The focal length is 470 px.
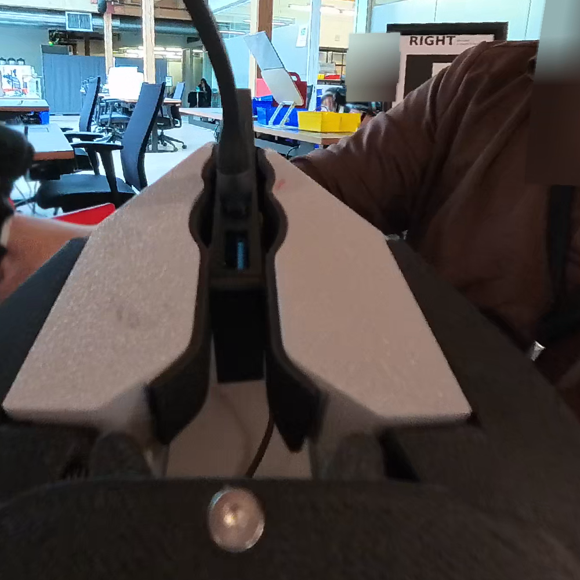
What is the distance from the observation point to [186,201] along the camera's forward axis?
0.10 metres

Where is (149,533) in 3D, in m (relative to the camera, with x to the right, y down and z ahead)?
(-0.015, 0.024, 0.054)

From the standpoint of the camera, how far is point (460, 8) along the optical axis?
3846 millimetres

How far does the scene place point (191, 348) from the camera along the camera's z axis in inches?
2.95

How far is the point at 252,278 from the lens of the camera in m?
0.09

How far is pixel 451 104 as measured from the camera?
431 millimetres

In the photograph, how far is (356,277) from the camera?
8.9cm

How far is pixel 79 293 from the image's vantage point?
0.08 m

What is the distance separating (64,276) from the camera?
83 mm

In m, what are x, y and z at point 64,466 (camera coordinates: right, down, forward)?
(-0.029, 0.021, 0.062)

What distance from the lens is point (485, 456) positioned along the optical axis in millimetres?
68

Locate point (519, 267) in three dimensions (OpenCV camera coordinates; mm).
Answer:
(179, -26, 399)
